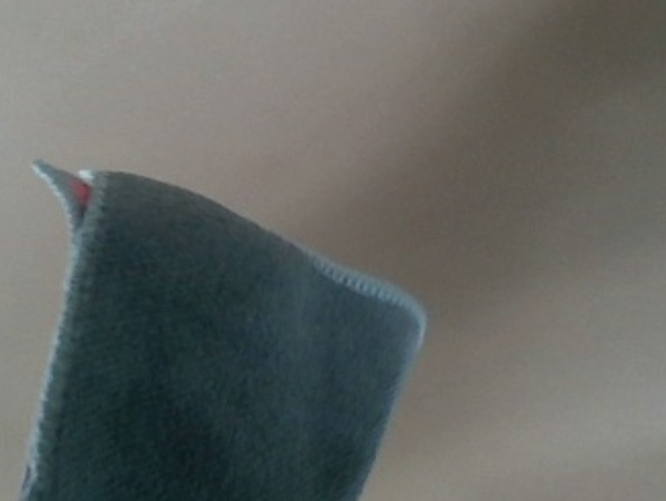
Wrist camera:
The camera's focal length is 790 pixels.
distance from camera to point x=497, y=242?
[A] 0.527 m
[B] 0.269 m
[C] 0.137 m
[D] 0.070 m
[A]
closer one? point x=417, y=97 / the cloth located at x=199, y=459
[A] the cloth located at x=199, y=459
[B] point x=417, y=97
[A]
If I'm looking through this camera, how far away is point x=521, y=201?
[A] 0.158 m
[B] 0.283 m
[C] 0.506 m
[C]
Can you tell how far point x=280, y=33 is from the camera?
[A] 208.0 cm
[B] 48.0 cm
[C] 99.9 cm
[B]
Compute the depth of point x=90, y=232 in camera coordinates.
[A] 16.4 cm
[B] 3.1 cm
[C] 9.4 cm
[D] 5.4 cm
[A]
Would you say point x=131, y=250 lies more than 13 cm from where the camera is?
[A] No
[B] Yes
[B]
